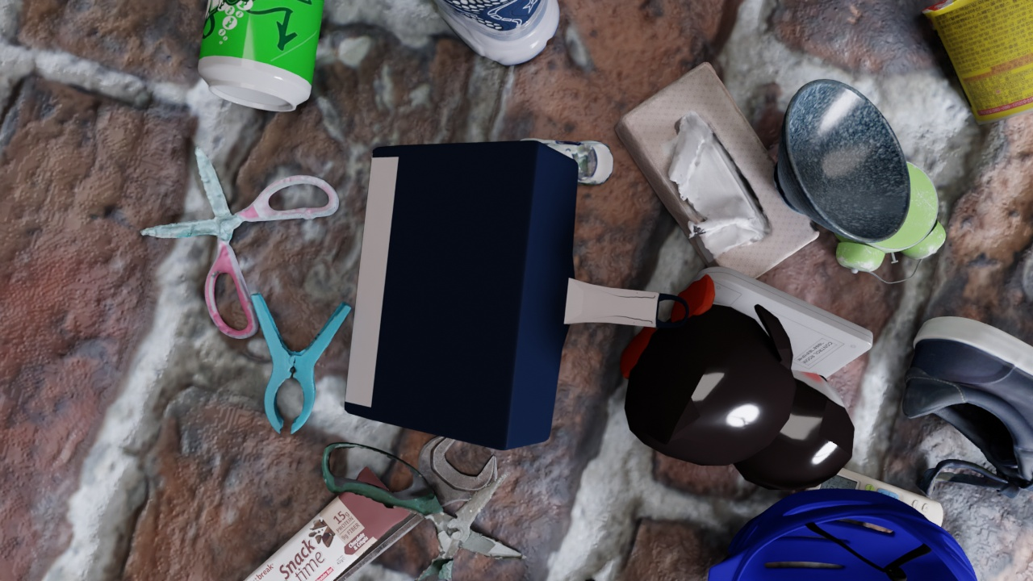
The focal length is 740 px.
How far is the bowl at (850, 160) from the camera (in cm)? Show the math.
Opposite edges: (842, 83), (843, 237)
Real size parallel to the image plane ≈ 12.5 cm
Size in pixels = sqrt((843 - 842)^2 + (237 - 83)^2) = 154 px
Distance = focal length * real size / size in pixels = 740 * 12.5 / 154 = 60.1 cm
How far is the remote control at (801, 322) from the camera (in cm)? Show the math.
Opposite edges: (696, 279), (863, 353)
Real size parallel to the image plane ≈ 15.6 cm
Size in pixels = sqrt((863 - 696)^2 + (353 - 279)^2) = 183 px
Distance = focal length * real size / size in pixels = 740 * 15.6 / 183 = 63.1 cm
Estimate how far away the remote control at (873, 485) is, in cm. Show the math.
Opposite edges: (811, 488), (942, 524)
Real size parallel to the image plane ≈ 12.1 cm
Size in pixels = sqrt((942 - 811)^2 + (524 - 488)^2) = 136 px
Distance = focal length * real size / size in pixels = 740 * 12.1 / 136 = 65.8 cm
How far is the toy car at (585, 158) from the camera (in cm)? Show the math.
Opposite edges: (521, 139), (602, 143)
Real size parallel to the image plane ≈ 7.1 cm
Size in pixels = sqrt((602 - 521)^2 + (143 - 139)^2) = 81 px
Distance = focal length * real size / size in pixels = 740 * 7.1 / 81 = 64.9 cm
